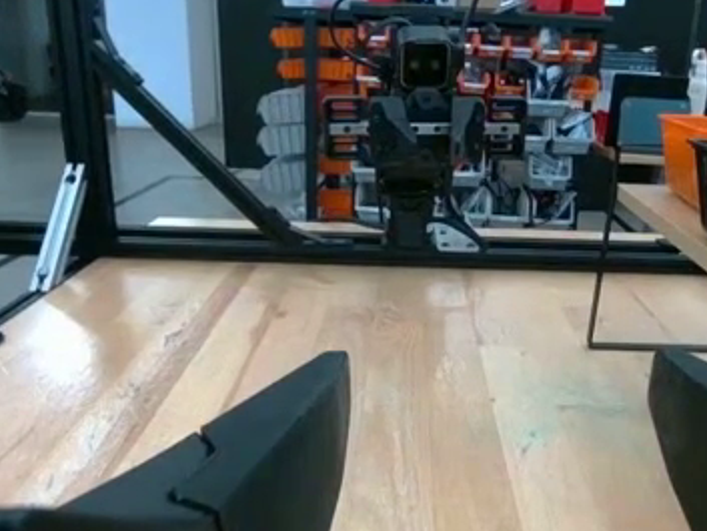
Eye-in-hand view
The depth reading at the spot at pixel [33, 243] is 30.6 inches.
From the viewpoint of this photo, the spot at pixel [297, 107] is 107.8 inches away.
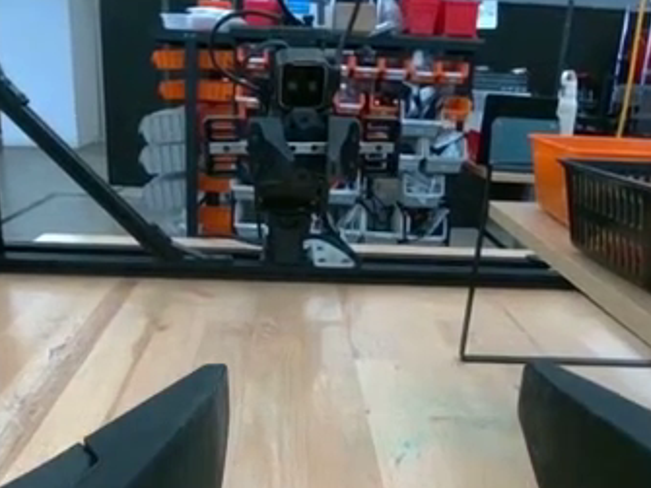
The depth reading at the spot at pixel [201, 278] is 29.4 inches.
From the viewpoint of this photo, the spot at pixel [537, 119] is 88.6 inches away.
